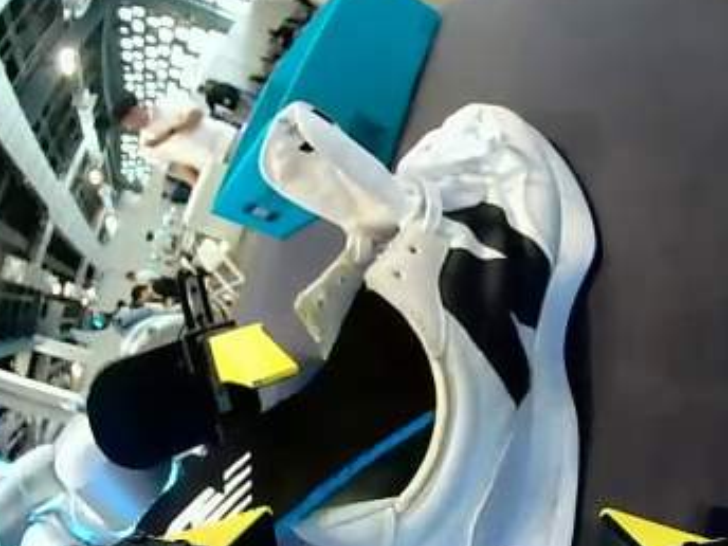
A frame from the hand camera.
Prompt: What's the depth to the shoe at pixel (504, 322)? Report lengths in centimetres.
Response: 18.5 cm

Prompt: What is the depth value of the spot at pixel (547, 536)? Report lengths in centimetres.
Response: 16.0 cm

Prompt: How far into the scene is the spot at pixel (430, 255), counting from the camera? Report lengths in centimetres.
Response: 18.8 cm

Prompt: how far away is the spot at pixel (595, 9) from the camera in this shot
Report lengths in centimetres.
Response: 28.9 cm

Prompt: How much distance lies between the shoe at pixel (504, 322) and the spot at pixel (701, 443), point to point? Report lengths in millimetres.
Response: 102 mm

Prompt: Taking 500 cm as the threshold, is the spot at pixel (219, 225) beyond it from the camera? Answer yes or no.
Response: No

